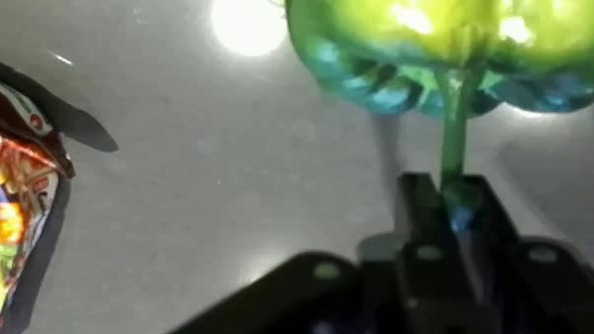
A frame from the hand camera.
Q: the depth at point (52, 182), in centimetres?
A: 35.4 cm.
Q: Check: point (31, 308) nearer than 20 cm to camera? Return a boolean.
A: False
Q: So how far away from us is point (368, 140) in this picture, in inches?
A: 13.6 in.
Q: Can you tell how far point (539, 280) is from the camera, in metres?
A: 0.119 m.
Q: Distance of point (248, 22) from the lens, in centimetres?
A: 32.7 cm.
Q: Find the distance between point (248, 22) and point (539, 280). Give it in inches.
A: 9.1 in.
